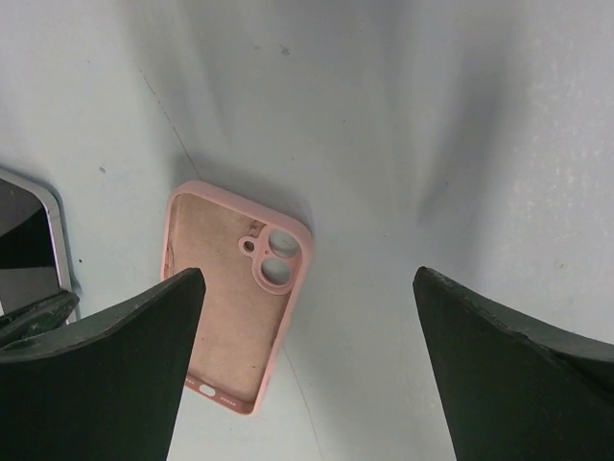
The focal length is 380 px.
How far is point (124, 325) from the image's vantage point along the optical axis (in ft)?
0.286

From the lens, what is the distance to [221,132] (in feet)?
0.555

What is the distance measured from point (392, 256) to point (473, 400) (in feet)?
0.267

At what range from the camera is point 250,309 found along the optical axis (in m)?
0.214

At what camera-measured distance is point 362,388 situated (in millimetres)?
215

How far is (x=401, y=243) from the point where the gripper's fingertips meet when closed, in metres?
0.046

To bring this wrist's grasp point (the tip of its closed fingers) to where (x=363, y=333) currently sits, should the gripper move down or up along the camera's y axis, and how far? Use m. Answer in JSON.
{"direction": "down", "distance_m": 0.036}

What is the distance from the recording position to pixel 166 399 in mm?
110

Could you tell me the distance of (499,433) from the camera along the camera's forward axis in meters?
0.083

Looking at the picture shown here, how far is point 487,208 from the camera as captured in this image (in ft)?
0.483

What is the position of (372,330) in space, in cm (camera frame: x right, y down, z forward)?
(3.2, 5.0, 19.3)

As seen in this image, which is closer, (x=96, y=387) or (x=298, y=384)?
(x=96, y=387)

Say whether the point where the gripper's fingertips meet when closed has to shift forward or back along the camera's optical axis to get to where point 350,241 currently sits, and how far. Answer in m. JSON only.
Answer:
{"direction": "forward", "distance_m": 0.024}

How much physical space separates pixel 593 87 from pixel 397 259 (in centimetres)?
9.3

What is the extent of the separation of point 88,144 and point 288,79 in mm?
121

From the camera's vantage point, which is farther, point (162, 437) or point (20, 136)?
point (20, 136)

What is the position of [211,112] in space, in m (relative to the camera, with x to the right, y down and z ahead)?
(-0.044, -0.054, 0.167)

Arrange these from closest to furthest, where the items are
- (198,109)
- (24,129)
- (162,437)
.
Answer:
1. (162,437)
2. (198,109)
3. (24,129)

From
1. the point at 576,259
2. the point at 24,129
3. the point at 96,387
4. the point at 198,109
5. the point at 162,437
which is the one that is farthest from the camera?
the point at 24,129

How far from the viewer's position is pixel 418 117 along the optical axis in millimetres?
140

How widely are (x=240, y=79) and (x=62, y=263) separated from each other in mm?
184

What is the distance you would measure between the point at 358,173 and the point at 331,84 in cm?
3.7

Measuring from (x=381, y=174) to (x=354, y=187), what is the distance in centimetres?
1.3

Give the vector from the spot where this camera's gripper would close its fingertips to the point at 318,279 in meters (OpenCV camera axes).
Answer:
(0.005, 0.006, 0.040)

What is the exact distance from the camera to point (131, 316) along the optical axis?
93 mm

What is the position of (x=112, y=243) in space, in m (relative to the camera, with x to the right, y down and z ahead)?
(-0.121, 0.006, 0.227)

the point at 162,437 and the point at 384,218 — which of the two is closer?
the point at 162,437
